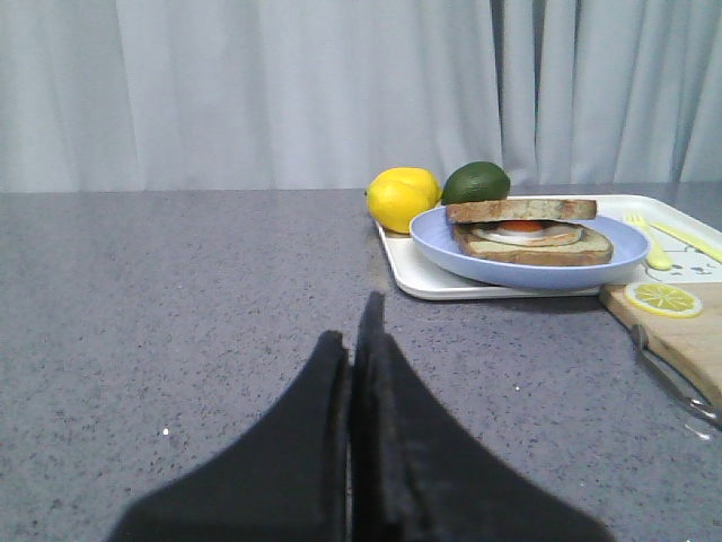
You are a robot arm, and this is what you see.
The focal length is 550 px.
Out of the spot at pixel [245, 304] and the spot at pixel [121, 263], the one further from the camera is the spot at pixel [121, 263].
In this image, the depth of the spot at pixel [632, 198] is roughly 74 cm.
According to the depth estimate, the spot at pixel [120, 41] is 70 cm from the camera.
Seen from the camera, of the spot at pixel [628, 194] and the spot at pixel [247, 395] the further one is the spot at pixel [628, 194].
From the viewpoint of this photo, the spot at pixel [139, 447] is 32 cm away.
